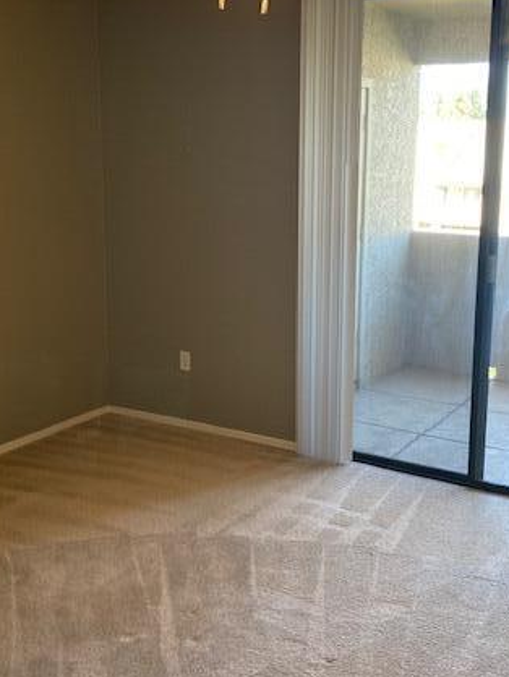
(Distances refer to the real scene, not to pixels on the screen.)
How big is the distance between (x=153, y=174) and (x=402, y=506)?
223 centimetres

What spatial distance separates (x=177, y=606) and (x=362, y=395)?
169 cm

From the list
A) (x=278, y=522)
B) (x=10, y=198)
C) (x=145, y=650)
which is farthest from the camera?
(x=10, y=198)

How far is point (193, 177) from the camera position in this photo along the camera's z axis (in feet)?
14.4

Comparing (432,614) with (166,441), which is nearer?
(432,614)

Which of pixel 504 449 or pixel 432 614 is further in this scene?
pixel 504 449

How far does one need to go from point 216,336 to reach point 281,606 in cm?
187

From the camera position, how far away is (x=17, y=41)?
4.06 meters

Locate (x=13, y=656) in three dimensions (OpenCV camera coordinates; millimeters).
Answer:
(-751, 995, 2660)

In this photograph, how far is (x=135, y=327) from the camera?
4811 millimetres

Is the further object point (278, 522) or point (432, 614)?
point (278, 522)

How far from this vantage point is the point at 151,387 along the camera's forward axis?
4.81m

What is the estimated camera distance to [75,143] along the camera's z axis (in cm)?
451

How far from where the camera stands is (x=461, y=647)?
106 inches

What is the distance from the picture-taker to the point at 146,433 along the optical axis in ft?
15.2

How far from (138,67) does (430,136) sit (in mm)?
1683

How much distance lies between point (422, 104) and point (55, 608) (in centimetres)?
267

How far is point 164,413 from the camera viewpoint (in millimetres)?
4783

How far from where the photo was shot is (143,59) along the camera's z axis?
441 centimetres

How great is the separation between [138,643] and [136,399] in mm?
2278

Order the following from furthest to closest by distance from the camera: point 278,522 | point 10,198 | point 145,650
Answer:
point 10,198 > point 278,522 > point 145,650

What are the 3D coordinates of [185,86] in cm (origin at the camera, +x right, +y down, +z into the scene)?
(-37, -134, 431)

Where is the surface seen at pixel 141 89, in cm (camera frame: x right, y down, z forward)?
(-62, -136, 446)
